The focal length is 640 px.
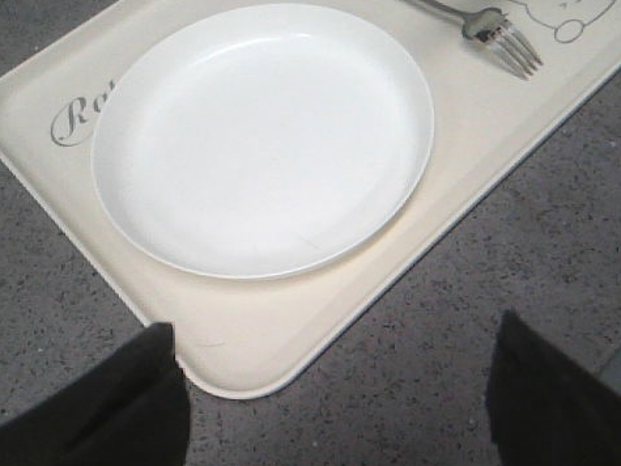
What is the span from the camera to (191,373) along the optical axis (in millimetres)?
297

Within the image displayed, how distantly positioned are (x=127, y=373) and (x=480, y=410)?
0.22 metres

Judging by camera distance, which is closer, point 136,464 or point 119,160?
point 136,464

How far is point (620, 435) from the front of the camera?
76 millimetres

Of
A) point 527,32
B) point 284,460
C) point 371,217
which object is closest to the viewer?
point 284,460

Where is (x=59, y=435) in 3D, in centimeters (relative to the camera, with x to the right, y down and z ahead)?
(-2.9, 2.3, 7.6)

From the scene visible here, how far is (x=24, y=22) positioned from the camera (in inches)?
17.72

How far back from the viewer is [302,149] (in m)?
0.36

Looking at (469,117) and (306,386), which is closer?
(306,386)

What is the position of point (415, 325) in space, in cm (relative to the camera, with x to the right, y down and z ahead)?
(4.9, 4.3, 29.9)

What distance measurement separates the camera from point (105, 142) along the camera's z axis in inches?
14.39

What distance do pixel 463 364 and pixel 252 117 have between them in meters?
0.19

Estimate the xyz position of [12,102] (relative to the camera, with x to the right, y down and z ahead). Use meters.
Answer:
(-0.182, -0.080, 0.405)

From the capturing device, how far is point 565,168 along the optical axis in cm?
33.0

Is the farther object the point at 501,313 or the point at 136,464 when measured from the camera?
the point at 501,313

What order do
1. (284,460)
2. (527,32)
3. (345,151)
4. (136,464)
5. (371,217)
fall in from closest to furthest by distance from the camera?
(136,464)
(284,460)
(371,217)
(345,151)
(527,32)

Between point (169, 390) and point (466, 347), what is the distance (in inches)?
8.43

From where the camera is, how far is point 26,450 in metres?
0.07

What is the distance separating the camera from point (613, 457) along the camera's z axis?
7.4cm

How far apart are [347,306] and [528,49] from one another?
19.2cm

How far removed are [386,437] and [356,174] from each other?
0.14m

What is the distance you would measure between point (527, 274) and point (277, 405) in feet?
0.43

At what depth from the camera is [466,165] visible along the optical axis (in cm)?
34.0
